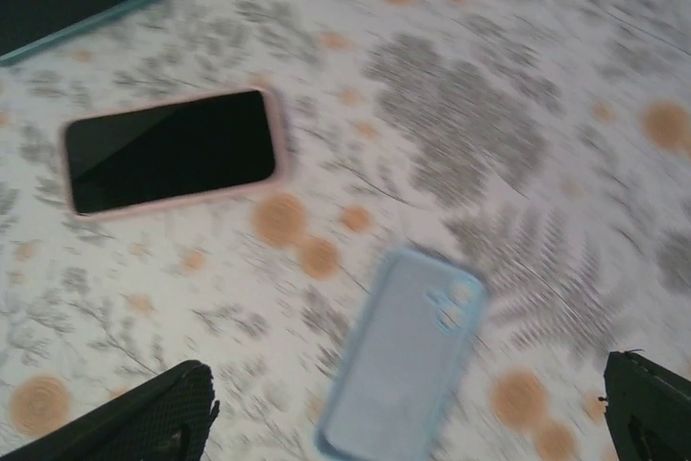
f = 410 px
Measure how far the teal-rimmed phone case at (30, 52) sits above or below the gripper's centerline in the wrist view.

Move 6.3 centimetres up.

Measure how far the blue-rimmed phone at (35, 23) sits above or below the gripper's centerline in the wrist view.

Move 8.2 centimetres up.

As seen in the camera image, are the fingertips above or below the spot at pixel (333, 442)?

In the camera image, the fingertips are above the spot at pixel (333, 442).

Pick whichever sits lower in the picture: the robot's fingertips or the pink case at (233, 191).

In the picture, the robot's fingertips appear lower than the pink case at (233, 191).

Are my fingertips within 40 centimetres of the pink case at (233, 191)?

yes

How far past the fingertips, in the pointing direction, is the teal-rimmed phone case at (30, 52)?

About 25.2 centimetres along the axis.

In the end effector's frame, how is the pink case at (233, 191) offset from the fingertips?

Shift 12.9 centimetres left, 2.7 centimetres down and 20.3 centimetres forward.

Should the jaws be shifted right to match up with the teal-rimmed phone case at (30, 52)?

no

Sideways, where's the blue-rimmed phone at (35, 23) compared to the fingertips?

It's 27.8 centimetres left.

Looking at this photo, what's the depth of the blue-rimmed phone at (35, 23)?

Depth: 29.9 centimetres.

